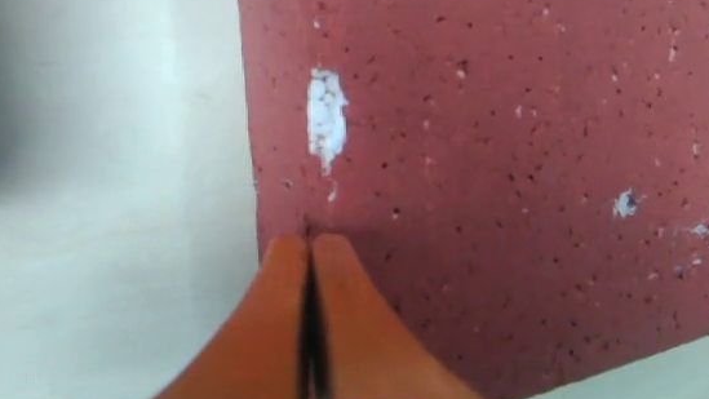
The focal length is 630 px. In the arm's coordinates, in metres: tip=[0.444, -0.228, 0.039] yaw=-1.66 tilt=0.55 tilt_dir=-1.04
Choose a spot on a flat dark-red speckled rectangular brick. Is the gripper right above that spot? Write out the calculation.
Flat dark-red speckled rectangular brick: pixel (473, 94)
Going straight down, the gripper lands at: (230, 236)
Offset right in the image ≈ 0.032 m
Offset up in the image ≈ 0.036 m
Image right, in the arm's axes = (cos(yaw), sin(yaw)) = (cos(-1.66), sin(-1.66)) = (-0.089, -0.996)
Image up, in the arm's axes = (-sin(yaw), cos(yaw)) = (0.996, -0.089)
Move = offset right × image right + offset up × image up = 0.032 × (-0.089, -0.996) + 0.036 × (0.996, -0.089) = (0.033, -0.035) m
New position = tip + move = (0.444, -0.228) + (0.033, -0.035) = (0.477, -0.263) m
Distance to move = √(0.033² + (-0.035)²) = 0.048 m
Lined up (within 0.02 m)? 0.048 ≥ 0.02, so no
